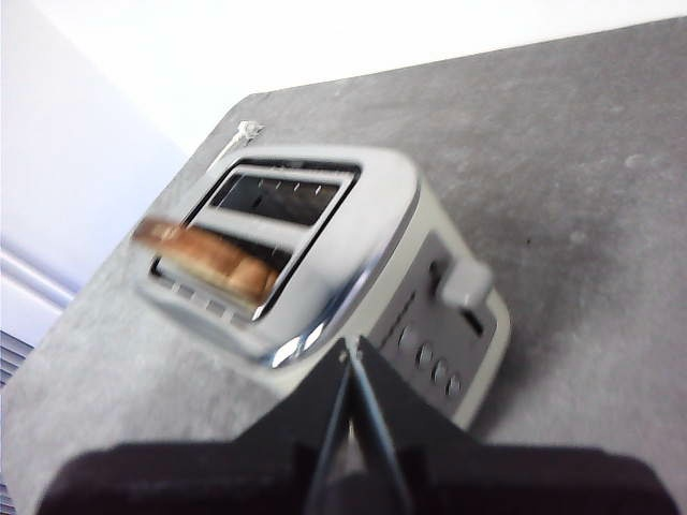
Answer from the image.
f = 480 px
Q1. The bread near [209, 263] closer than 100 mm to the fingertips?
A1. no

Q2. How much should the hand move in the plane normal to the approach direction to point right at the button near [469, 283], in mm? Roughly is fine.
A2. right by 62 mm, then down by 35 mm

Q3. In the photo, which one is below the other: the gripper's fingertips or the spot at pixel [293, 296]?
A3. the gripper's fingertips

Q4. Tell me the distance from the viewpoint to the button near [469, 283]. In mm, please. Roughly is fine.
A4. ~257 mm

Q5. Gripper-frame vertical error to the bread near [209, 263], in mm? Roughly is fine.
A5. down by 35 mm

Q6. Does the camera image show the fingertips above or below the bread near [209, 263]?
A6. below

